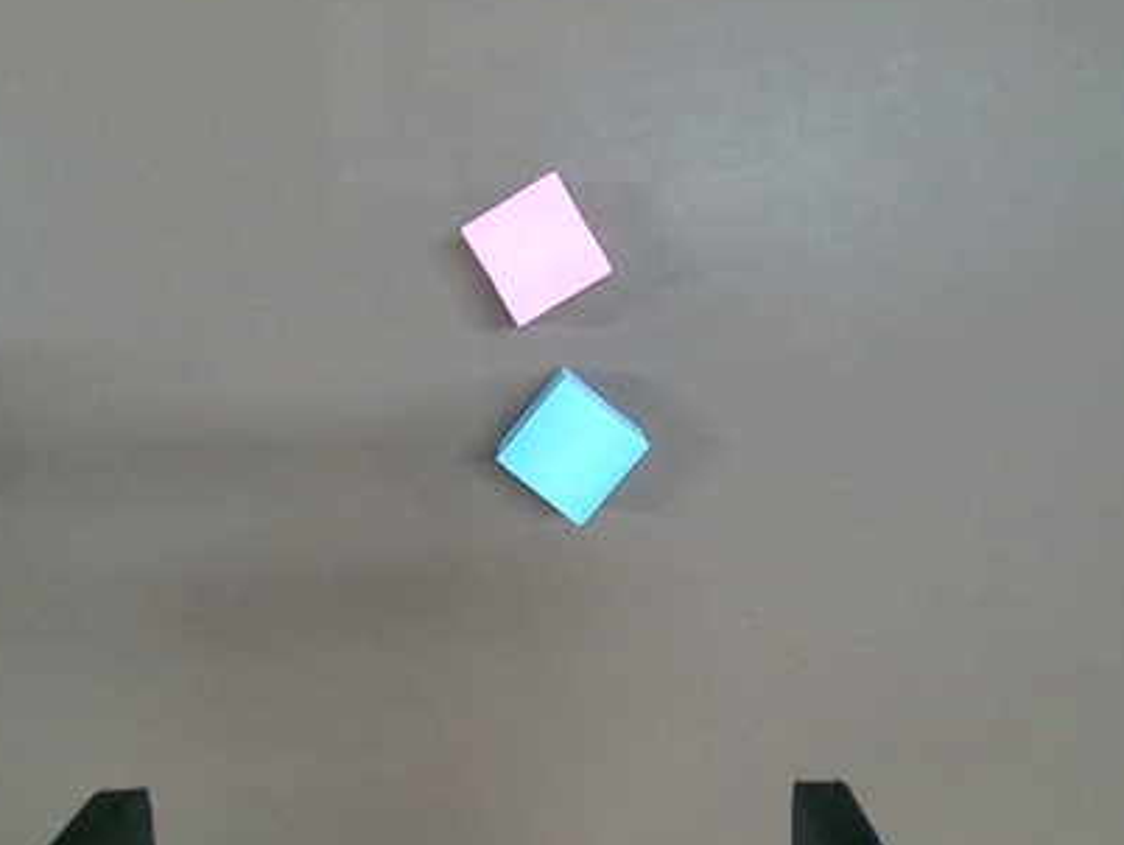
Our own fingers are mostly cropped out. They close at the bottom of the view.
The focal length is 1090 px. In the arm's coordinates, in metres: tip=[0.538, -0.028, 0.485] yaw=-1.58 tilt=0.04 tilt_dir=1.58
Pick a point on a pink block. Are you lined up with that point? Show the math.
Pink block: at (535, 250)
Spot straight below the gripper: (550, 427)
Gap right in the image ≈ -0.007 m
Gap up in the image ≈ 0.095 m
Image right, in the arm's axes = (cos(yaw), sin(yaw)) = (cos(-1.58), sin(-1.58)) = (-0.009, -1.000)
Image up, in the arm's axes = (-sin(yaw), cos(yaw)) = (1.000, -0.009)
Move = gap right × image right + gap up × image up = -0.007 × (-0.009, -1.000) + 0.095 × (1.000, -0.009) = (0.095, 0.006) m
Target = tip + move = (0.538, -0.028) + (0.095, 0.006) = (0.633, -0.022) m
Distance to move = √(0.095² + 0.006²) = 0.095 m
Lined up (within 0.02 m)? 0.095 ≥ 0.02, so no
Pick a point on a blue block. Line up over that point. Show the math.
Blue block: at (574, 446)
Spot straight below the gripper: (550, 427)
Gap right in the image ≈ 0.013 m
Gap up in the image ≈ -0.011 m
Image right, in the arm's axes = (cos(yaw), sin(yaw)) = (cos(-1.58), sin(-1.58)) = (-0.009, -1.000)
Image up, in the arm's axes = (-sin(yaw), cos(yaw)) = (1.000, -0.009)
Move = gap right × image right + gap up × image up = 0.013 × (-0.009, -1.000) + (-0.011) × (1.000, -0.009) = (-0.011, -0.013) m
Target = tip + move = (0.538, -0.028) + (-0.011, -0.013) = (0.527, -0.041) m
Distance to move = √((-0.011)² + (-0.013)²) = 0.017 m
Lined up before moving (within 0.02 m)? 0.017 < 0.02, so yes
